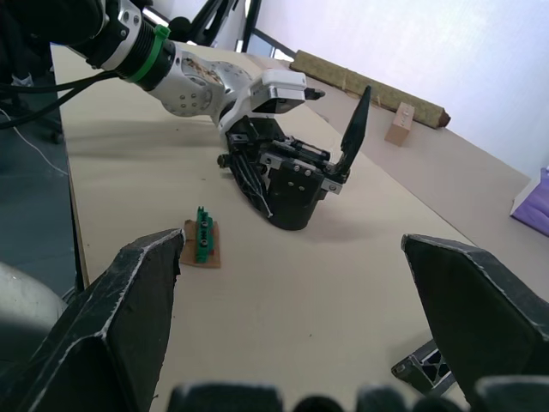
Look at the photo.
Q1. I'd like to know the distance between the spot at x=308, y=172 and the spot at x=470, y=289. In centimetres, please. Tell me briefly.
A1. Around 20.3 cm.

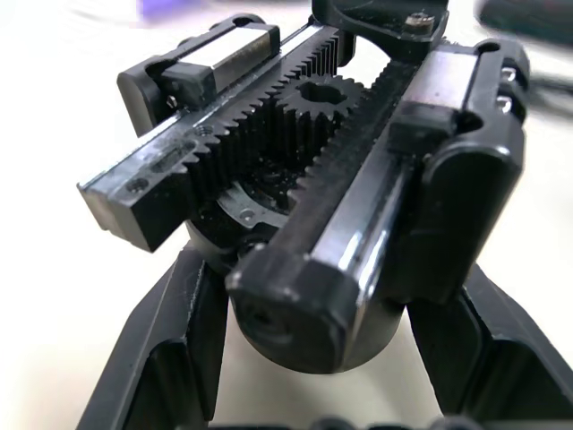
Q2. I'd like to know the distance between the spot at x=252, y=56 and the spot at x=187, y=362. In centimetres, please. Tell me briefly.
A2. Around 5.9 cm.

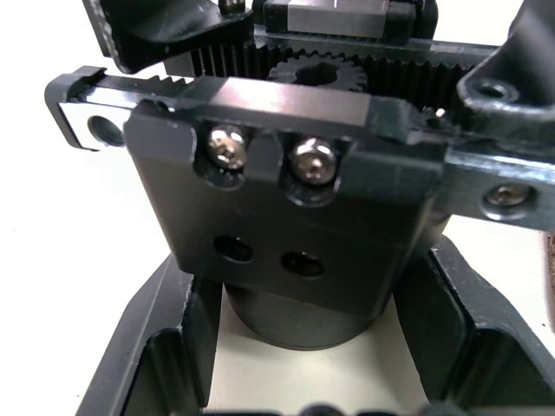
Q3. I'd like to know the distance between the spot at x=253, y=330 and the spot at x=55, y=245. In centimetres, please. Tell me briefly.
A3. Around 7.2 cm.

